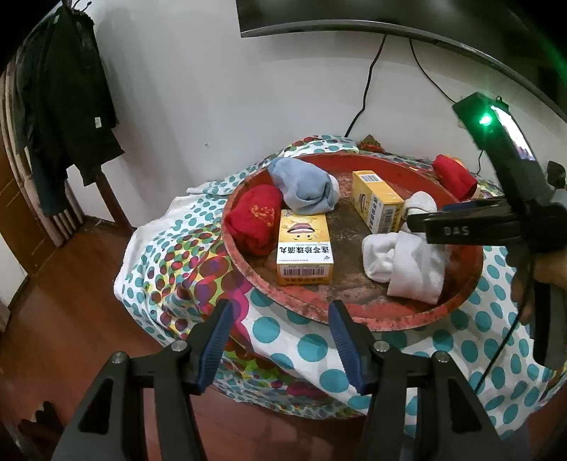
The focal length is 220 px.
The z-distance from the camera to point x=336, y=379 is 14.5 cm.
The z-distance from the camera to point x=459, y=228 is 11.1 cm.
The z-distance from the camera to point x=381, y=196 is 22.2 cm.
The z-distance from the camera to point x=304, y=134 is 52.8 cm.
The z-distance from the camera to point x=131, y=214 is 116.0 cm.
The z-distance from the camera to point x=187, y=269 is 37.2 cm.
